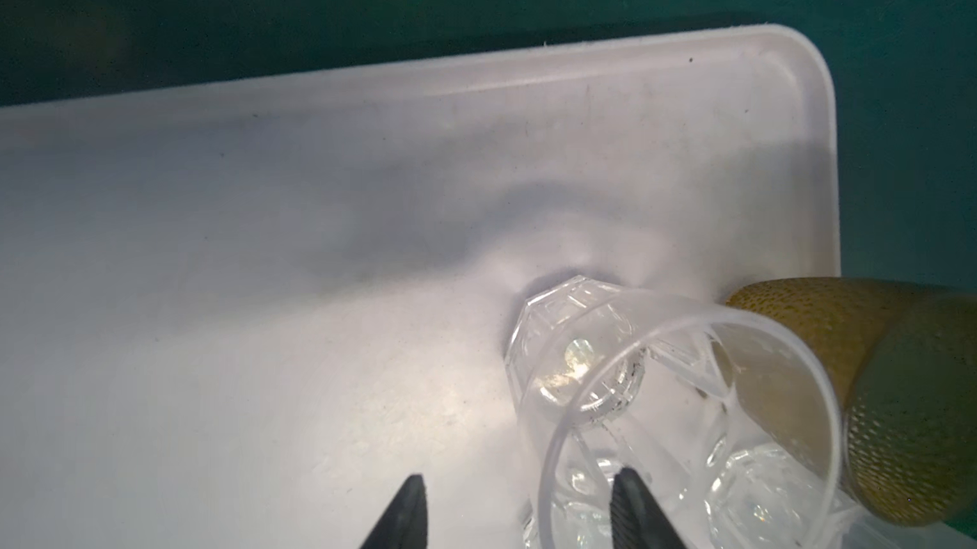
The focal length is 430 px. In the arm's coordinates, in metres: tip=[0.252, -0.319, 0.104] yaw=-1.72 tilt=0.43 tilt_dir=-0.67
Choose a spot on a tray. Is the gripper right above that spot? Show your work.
Tray: pixel (176, 288)
Going straight down, the gripper lands at: (464, 356)
Offset right in the picture ≈ -0.103 m
Offset up in the picture ≈ 0.032 m
Picture right, in the arm's axes = (cos(yaw), sin(yaw)) = (cos(-1.72), sin(-1.72)) = (-0.149, -0.989)
Picture up, in the arm's axes = (-sin(yaw), cos(yaw)) = (0.989, -0.149)
Move = offset right × picture right + offset up × picture up = -0.103 × (-0.149, -0.989) + 0.032 × (0.989, -0.149) = (0.047, 0.097) m
Target = tip + move = (0.252, -0.319) + (0.047, 0.097) = (0.299, -0.222) m
Length of the move = √(0.047² + 0.097²) = 0.108 m
Lined up (within 0.02 m)? 0.108 ≥ 0.02, so no
